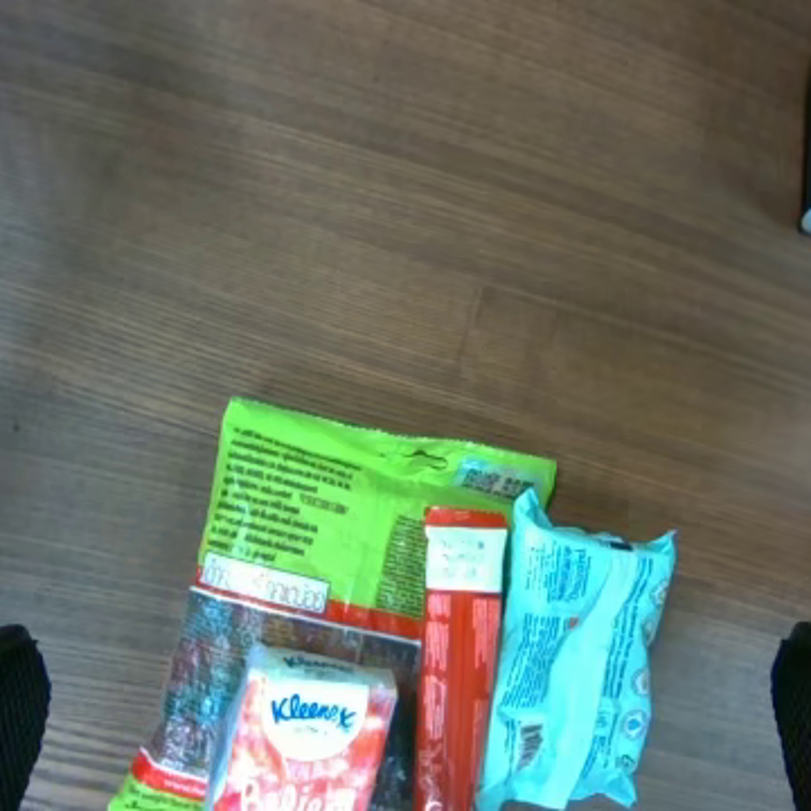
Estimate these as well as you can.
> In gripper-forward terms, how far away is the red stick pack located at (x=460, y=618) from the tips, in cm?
14.7 centimeters.
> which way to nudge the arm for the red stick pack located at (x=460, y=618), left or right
Right.
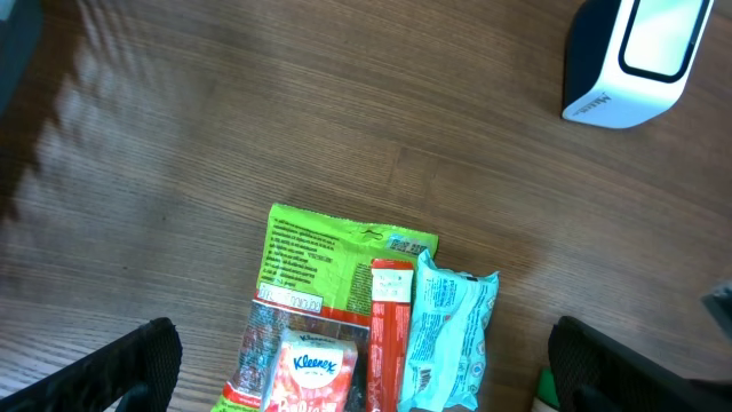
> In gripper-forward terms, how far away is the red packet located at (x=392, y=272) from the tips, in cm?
16.6 centimeters.
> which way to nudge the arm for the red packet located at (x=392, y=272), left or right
Right.
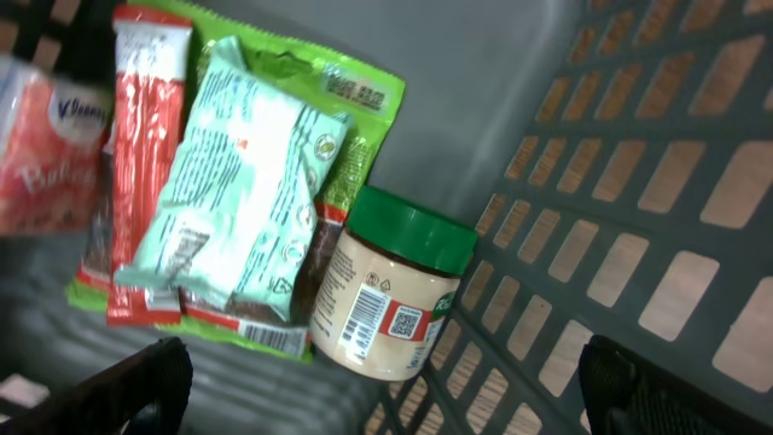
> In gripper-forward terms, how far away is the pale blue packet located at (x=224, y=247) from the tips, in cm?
8.8 centimeters.
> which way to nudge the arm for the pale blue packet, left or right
Left.
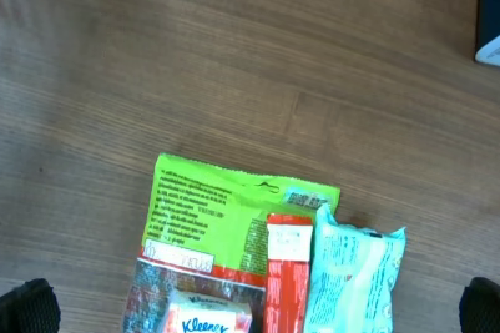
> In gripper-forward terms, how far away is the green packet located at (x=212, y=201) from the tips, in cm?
17.3 centimeters.
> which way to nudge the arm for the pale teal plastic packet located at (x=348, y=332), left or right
Right.
